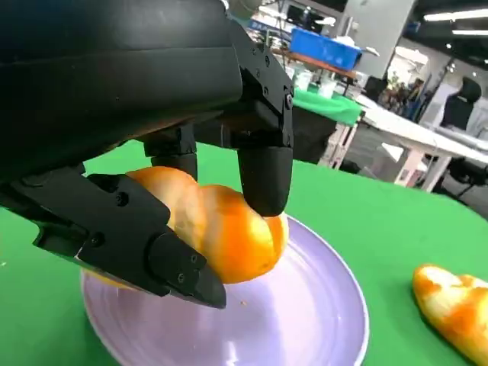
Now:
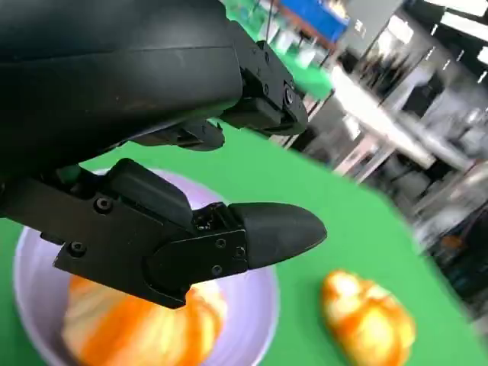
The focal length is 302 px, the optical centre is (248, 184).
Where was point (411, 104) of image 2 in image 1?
[449, 118]
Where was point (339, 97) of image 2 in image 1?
[370, 118]
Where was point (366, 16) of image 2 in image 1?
[375, 43]
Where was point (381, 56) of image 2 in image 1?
[402, 84]
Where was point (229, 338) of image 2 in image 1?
[317, 342]
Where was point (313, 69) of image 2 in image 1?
[336, 98]
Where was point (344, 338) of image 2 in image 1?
[463, 334]
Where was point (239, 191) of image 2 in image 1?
[291, 205]
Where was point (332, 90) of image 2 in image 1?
[362, 113]
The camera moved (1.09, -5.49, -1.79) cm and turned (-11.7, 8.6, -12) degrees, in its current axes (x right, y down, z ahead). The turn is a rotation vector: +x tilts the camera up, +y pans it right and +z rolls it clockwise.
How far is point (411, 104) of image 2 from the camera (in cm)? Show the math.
Match in image 1: (449, 118)
Lens distortion: small
With the camera's turn undone = (449, 118) rotated by (11.7, -8.6, 12) degrees = (412, 97)
Parallax in y = 97 − 104 = -7 px, too small to triangulate
Estimated depth ≈ 316.8 cm
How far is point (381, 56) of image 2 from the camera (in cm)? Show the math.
Match in image 1: (402, 84)
Lens distortion: small
With the camera's turn undone = (402, 84) rotated by (11.7, -8.6, 12) degrees = (382, 51)
Parallax in y = 51 − 56 = -5 px, too small to triangulate
Estimated depth ≈ 470.5 cm
